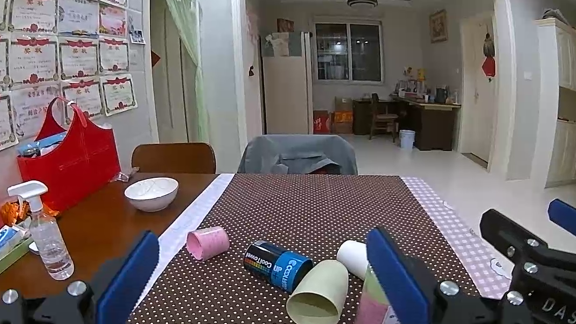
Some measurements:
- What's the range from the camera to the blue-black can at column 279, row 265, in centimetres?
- 38.2 cm
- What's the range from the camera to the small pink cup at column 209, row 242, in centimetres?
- 45.3 cm
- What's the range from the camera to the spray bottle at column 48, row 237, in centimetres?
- 37.0 cm
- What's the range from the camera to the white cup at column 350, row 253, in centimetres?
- 41.3 cm
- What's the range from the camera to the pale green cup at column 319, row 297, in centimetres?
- 32.9 cm
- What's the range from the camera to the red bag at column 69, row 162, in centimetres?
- 69.8 cm
